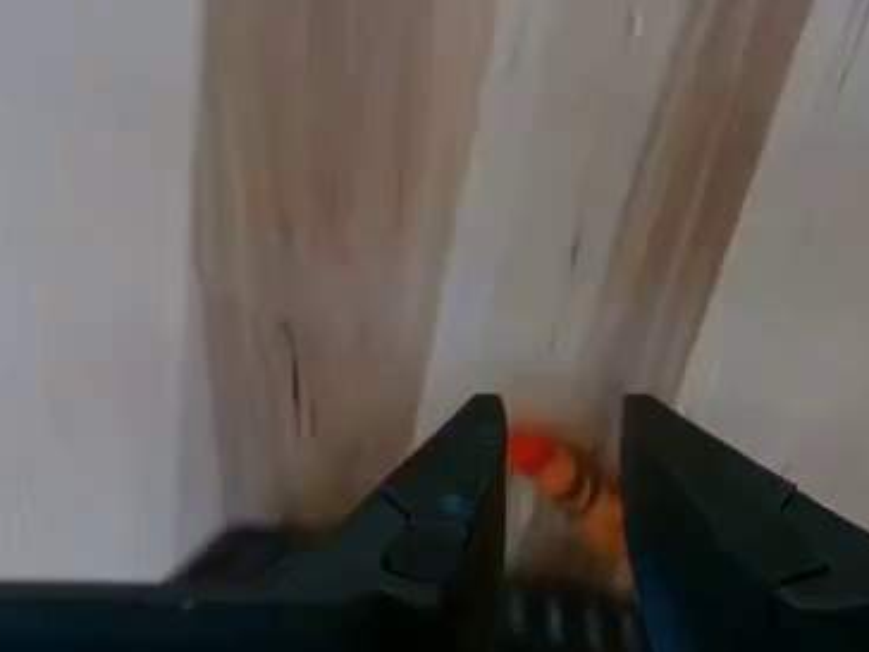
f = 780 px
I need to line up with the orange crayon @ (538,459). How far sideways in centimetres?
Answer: left: 0.3 cm
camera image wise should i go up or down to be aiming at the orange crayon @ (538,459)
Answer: down
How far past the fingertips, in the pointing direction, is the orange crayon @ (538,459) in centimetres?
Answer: about 2.3 cm
